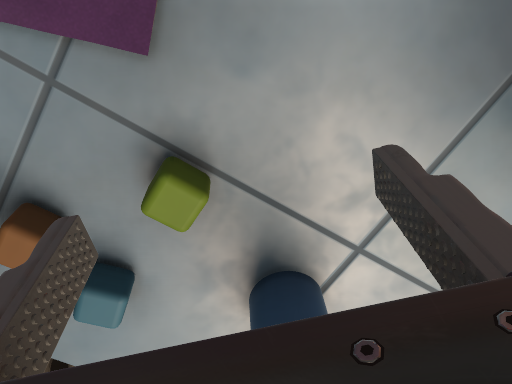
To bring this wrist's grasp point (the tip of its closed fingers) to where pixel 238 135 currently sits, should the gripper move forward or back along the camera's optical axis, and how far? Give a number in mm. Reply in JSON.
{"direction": "forward", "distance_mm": 107}

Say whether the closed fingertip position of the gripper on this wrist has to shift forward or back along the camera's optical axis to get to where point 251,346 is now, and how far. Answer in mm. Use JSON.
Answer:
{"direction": "back", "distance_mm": 90}

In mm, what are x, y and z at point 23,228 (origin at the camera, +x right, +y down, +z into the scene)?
(-145, 23, 249)

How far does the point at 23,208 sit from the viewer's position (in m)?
0.26

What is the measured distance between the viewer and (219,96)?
0.25m

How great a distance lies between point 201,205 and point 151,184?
3.5 cm

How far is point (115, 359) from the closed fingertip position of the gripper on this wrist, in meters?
0.09

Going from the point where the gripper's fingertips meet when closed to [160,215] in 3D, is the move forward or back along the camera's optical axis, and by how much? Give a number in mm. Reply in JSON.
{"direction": "forward", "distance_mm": 93}

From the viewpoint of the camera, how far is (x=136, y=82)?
0.790 ft

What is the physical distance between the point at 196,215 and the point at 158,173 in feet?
0.11

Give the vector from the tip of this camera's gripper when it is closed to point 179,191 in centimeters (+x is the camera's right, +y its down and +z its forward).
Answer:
(-3.5, -0.5, 8.6)

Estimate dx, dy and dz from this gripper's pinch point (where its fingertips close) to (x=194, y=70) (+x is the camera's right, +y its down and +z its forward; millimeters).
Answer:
(-27, -77, 87)

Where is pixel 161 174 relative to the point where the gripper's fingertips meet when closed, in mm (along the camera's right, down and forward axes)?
(-46, -15, 84)

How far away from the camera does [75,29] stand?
0.22 meters

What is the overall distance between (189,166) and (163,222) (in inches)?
1.57

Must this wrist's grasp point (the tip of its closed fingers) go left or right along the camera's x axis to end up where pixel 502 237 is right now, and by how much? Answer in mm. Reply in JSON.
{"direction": "right", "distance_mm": 65}

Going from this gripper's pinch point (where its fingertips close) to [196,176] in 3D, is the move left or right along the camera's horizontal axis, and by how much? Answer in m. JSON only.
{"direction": "left", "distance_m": 0.028}

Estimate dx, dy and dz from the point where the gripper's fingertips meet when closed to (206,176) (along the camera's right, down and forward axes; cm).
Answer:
(-2.2, -1.5, 11.0)

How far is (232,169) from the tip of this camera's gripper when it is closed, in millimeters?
120

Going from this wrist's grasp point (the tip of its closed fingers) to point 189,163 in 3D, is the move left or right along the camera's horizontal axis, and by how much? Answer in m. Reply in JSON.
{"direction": "left", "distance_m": 0.034}
